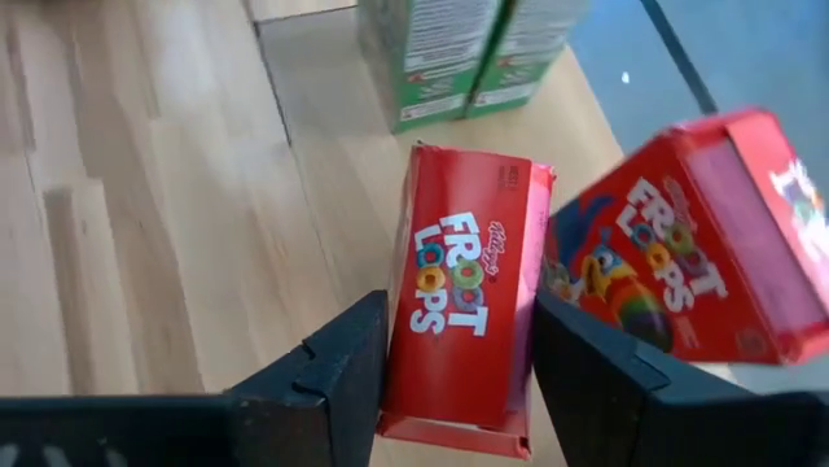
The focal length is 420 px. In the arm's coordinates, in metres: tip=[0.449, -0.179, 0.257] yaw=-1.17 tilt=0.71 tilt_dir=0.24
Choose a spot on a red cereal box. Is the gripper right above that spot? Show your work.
Red cereal box: pixel (476, 193)
Where the gripper would land: (463, 305)
Gap right in the image ~ 0.000 m
Gap up in the image ~ 0.024 m
Image right, in the arm's axes = (cos(yaw), sin(yaw)) = (cos(-1.17), sin(-1.17)) = (0.390, -0.921)
Image up, in the arm's axes = (-sin(yaw), cos(yaw)) = (0.921, 0.390)
Move = gap right * image right + gap up * image up = 0.000 * (0.390, -0.921) + 0.024 * (0.921, 0.390) = (0.022, 0.009) m
New position = tip + move = (0.449, -0.179) + (0.022, 0.009) = (0.471, -0.170) m
Length of the move = sqrt(0.022**2 + 0.009**2) = 0.024 m
Lined up (within 0.02 m)? 0.024 >= 0.02, so no
